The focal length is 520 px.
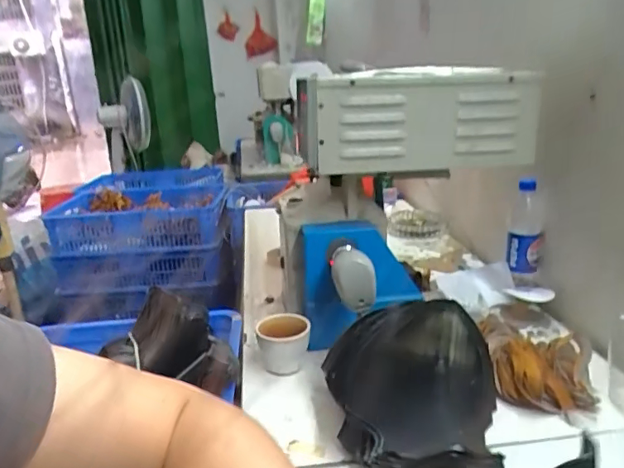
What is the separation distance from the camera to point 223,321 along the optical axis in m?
0.943

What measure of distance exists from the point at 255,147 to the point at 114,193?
63.3 cm

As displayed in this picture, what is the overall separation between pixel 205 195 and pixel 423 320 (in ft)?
4.761

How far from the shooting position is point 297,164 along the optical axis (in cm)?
195.9

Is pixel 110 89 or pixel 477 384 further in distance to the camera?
pixel 110 89

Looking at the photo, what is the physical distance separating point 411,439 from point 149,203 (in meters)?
1.483

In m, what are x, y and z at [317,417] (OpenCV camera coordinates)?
(0.007, 0.252, 0.710)

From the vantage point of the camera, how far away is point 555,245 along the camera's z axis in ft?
2.923

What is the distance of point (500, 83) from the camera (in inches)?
26.46

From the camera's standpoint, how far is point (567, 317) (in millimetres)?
814

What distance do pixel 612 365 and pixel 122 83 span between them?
7.779ft

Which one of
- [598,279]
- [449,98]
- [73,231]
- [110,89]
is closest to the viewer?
[449,98]

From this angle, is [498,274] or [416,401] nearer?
[416,401]

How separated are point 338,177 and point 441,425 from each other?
0.340 meters

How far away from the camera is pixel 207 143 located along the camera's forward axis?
288.0 cm

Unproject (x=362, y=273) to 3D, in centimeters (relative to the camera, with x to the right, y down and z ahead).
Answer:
(7.0, 5.4, 70.8)

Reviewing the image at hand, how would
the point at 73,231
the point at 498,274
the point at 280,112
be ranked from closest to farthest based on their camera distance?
the point at 498,274
the point at 73,231
the point at 280,112

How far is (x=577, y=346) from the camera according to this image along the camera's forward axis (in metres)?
0.698

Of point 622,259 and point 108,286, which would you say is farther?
point 108,286

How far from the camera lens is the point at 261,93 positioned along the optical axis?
2182mm

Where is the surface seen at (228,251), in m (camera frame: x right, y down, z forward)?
(-0.285, 0.061, 1.773)

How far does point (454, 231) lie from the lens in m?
1.326

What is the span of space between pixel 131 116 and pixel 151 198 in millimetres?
872
